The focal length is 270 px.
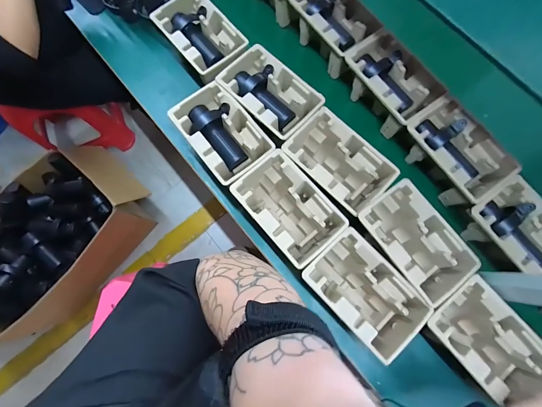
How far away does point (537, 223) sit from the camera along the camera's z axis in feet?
1.829

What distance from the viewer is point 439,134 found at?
619 millimetres

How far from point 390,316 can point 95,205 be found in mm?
1116

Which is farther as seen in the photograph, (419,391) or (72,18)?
(72,18)

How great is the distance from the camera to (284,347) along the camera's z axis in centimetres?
12.8

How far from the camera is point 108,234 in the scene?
3.419 feet

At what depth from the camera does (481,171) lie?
614 mm

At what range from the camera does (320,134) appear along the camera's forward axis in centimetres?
64.4

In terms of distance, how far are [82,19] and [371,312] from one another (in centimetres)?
112.3

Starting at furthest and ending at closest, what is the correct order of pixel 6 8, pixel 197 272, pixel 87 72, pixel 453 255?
pixel 87 72 → pixel 6 8 → pixel 453 255 → pixel 197 272

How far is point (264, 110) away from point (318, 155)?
17.5cm

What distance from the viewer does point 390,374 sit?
1.913 feet

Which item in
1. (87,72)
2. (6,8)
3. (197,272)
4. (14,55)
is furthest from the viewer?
(87,72)

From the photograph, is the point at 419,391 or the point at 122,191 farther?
the point at 122,191

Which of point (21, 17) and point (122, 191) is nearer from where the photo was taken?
point (21, 17)

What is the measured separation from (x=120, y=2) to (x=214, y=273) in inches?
34.86

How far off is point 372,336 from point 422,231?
232 millimetres

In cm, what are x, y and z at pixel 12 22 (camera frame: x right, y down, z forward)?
(-60.3, -42.1, 62.5)

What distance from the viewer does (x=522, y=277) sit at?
1.859 ft

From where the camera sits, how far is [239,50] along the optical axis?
2.134 ft

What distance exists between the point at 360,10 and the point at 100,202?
1.113 meters

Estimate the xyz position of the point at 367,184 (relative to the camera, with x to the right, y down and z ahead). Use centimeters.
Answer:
(21.8, -4.3, 60.6)

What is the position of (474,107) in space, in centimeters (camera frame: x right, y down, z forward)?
(83.4, -39.5, 109.8)
